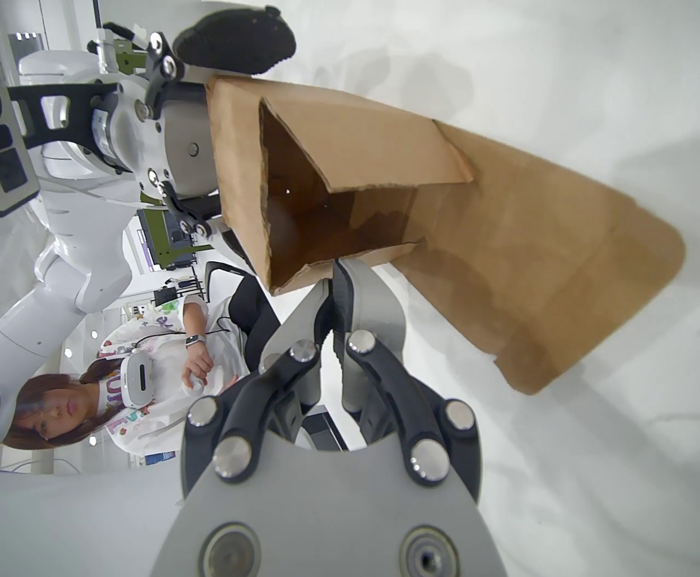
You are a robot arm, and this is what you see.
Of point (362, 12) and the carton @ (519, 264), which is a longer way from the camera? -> Point (362, 12)
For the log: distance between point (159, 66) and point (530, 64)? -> Approximately 151 millimetres
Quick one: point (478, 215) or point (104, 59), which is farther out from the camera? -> Point (104, 59)
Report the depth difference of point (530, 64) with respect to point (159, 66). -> Approximately -33 millimetres
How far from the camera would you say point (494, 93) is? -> Approximately 91 millimetres
